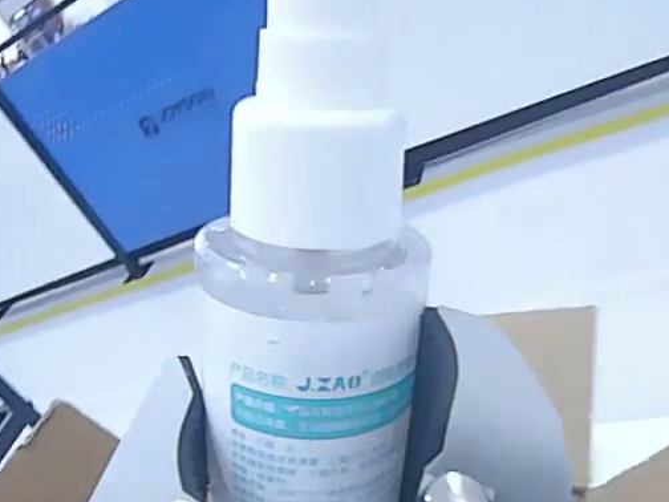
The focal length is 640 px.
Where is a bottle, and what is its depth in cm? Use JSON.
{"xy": [313, 276], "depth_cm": 9.1}
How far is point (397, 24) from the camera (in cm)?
223.1
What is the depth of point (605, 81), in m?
2.235
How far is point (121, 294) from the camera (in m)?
3.047
